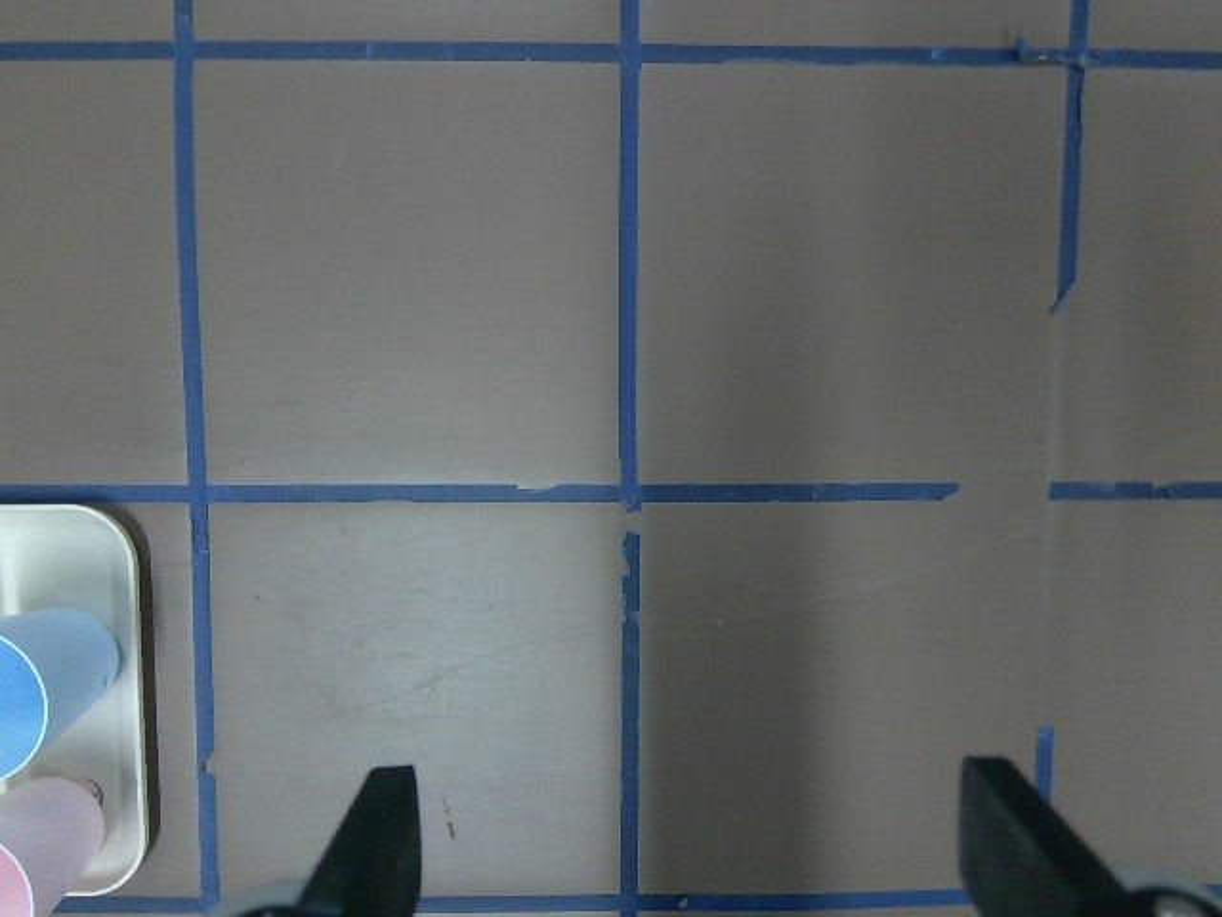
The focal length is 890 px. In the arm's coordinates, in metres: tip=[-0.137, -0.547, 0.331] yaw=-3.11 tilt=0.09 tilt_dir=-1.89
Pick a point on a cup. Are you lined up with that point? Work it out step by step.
Cup: pixel (58, 650)
Going straight down, the gripper lands at: (626, 545)
Gap right in the image ≈ -0.286 m
Gap up in the image ≈ -0.039 m
Image right, in the arm's axes = (cos(yaw), sin(yaw)) = (cos(-3.11), sin(-3.11)) = (-1.000, -0.032)
Image up, in the arm's axes = (-sin(yaw), cos(yaw)) = (0.032, -1.000)
Move = gap right × image right + gap up × image up = -0.286 × (-1.000, -0.032) + (-0.039) × (0.032, -1.000) = (0.285, 0.048) m
New position = tip + move = (-0.137, -0.547) + (0.285, 0.048) = (0.148, -0.499) m
Distance to move = √(0.285² + 0.048²) = 0.289 m
Lined up (within 0.02 m)? 0.289 ≥ 0.02, so no
